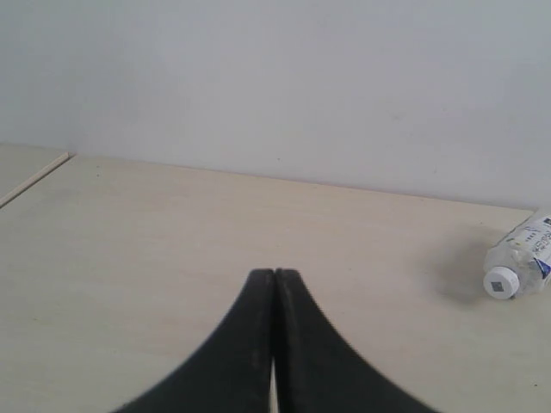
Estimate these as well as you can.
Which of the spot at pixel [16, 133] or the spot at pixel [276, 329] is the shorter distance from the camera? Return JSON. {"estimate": "spot at pixel [276, 329]"}
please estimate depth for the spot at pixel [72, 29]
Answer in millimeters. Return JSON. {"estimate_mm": 612}
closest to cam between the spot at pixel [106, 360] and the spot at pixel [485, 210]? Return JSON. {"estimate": "spot at pixel [106, 360]"}
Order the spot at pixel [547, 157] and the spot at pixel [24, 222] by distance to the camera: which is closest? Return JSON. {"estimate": "spot at pixel [24, 222]"}
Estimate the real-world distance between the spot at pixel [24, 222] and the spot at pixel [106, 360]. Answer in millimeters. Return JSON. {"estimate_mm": 259}
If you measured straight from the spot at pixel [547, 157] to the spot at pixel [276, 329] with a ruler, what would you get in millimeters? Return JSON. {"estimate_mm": 666}
